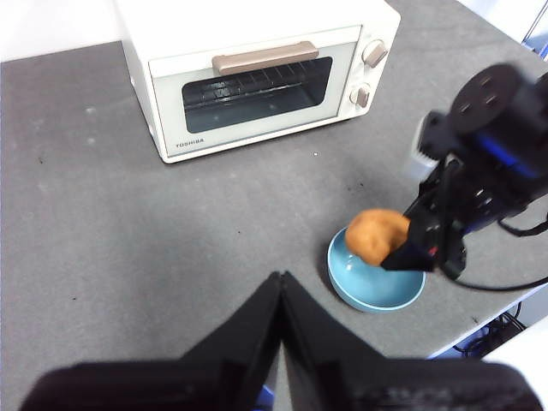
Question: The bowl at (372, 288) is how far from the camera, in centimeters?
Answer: Looks like 50.5 cm.

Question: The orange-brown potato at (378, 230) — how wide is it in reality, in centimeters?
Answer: roughly 6.0 cm

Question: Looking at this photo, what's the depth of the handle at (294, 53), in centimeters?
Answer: 48.2 cm.

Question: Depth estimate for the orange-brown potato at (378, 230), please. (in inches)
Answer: 17.2 in.

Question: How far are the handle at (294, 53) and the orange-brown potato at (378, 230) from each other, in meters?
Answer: Just about 0.240 m.

